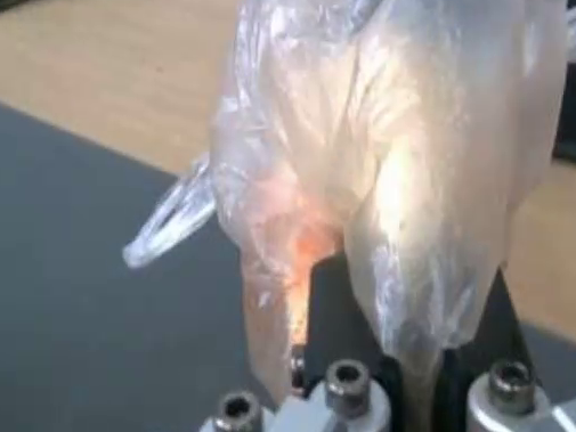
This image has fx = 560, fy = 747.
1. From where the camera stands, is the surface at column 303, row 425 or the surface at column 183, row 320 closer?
The surface at column 303, row 425
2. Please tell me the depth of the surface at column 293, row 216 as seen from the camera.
Approximately 13.2 cm
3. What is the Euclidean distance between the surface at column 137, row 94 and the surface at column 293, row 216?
Approximately 31.1 cm
